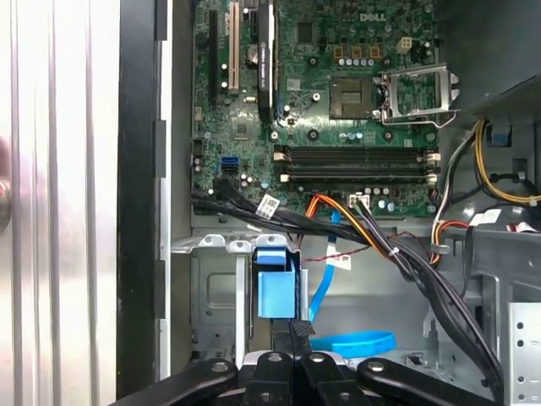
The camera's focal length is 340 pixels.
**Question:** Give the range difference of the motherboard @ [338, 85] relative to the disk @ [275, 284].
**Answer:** 144mm

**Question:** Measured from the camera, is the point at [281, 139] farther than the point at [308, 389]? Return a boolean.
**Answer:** True

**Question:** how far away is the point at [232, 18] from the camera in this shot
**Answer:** 326mm

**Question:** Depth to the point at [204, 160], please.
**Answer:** 333mm

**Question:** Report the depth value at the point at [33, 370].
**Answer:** 350mm

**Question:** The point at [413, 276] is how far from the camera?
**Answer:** 272mm

